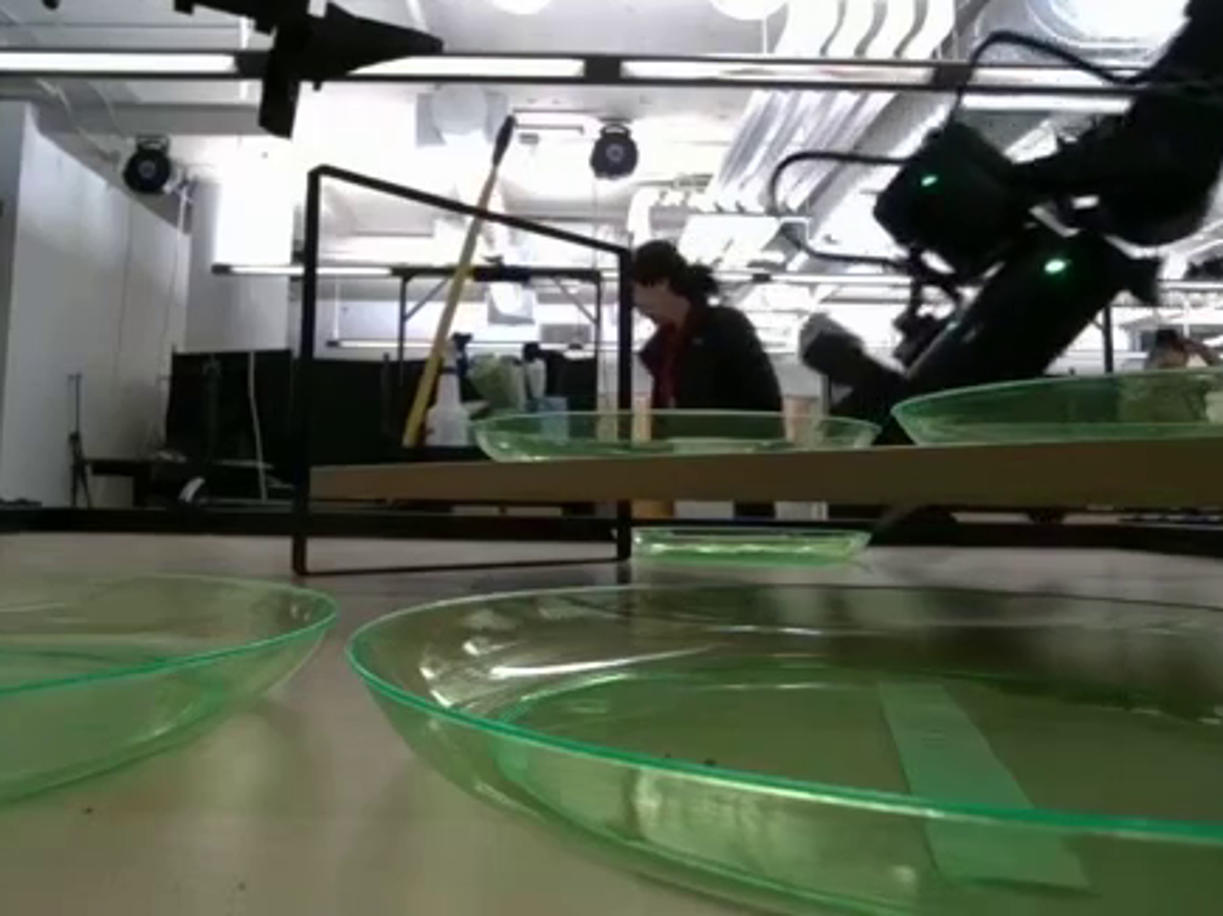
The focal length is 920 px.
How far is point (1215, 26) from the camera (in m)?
0.46
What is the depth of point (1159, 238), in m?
0.49
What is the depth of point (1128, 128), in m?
0.46
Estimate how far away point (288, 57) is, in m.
0.53
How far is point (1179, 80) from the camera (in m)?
0.46
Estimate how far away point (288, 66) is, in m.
0.53
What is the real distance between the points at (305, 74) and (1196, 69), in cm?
47.5
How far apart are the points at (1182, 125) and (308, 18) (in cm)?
46.8
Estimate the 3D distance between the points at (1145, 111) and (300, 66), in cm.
45.3
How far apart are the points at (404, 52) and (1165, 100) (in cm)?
40.6
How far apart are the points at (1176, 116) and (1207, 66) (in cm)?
3.3
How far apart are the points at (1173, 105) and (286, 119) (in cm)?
47.7
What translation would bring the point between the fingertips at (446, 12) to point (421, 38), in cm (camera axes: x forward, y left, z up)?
0.5, 1.6, -1.3
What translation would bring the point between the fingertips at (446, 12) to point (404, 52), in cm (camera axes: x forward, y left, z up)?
0.3, 2.5, -2.2
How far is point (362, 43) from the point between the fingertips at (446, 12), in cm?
5.4
